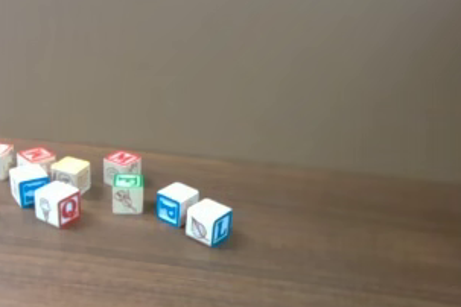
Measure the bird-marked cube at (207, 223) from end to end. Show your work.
True size ≈ 4.1 cm
Endpoints: (201, 243), (215, 201)
Size in the image = √((215 - 201)² + (243 - 201)²) = 44 px
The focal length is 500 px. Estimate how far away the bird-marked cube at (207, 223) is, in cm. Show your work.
Distance from the camera = focal length · true size / size in the image = 500 · 4.1 / 44 = 46.6 cm
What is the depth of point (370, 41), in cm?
56.7
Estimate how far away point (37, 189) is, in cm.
48.8
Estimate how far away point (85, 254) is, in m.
0.429
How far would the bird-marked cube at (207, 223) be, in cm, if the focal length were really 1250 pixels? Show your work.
Distance from the camera = focal length · true size / size in the image = 1250 · 4.1 / 44 = 116.5 cm
